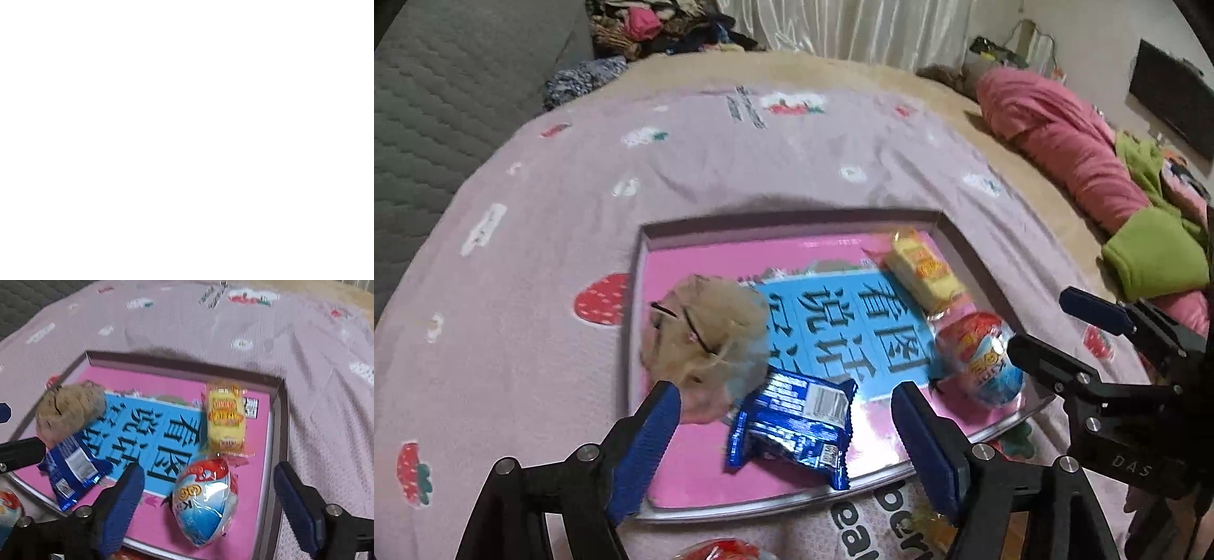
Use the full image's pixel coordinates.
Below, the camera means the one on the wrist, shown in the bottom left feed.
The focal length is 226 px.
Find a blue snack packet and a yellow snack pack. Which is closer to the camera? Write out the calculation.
Blue snack packet: pixel (76, 471), depth ≈ 18.0 cm
Yellow snack pack: pixel (225, 424), depth ≈ 22.6 cm
Compare the depths: 18.0 < 22.6
Answer: blue snack packet
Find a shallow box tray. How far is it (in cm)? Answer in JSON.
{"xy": [280, 444], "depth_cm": 22.3}
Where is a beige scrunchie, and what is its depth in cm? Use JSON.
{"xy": [70, 409], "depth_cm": 22.0}
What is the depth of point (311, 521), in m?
0.069
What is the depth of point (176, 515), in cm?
15.2
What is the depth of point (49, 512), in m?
0.171
